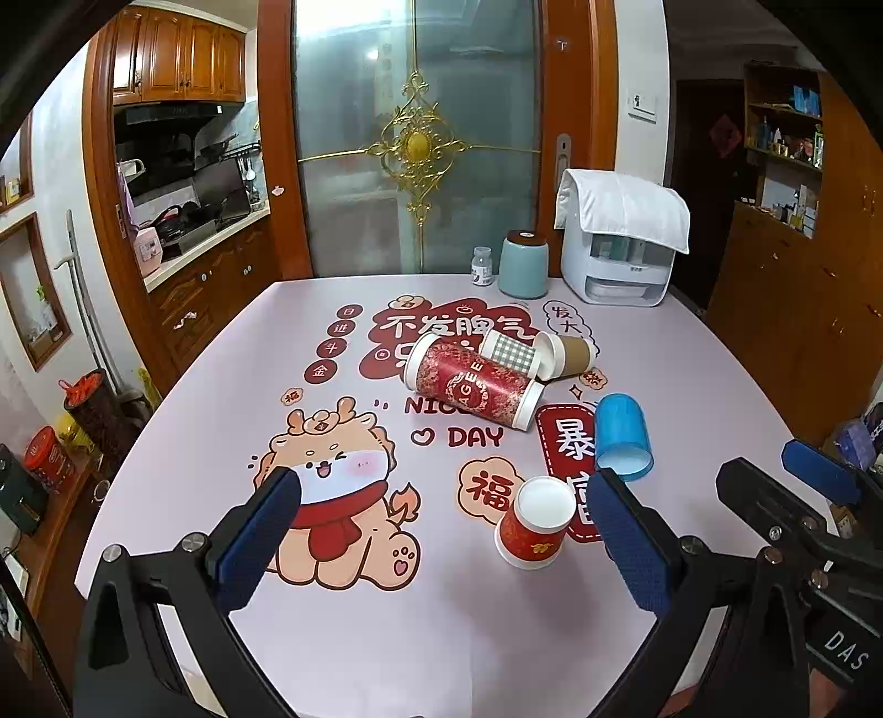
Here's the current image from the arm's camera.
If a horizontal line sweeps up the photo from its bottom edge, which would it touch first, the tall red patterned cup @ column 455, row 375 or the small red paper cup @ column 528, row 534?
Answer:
the small red paper cup
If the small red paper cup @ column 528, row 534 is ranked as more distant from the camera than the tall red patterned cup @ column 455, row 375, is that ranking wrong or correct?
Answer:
wrong
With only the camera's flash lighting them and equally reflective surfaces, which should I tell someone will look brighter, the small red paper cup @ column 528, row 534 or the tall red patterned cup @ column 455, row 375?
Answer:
the small red paper cup
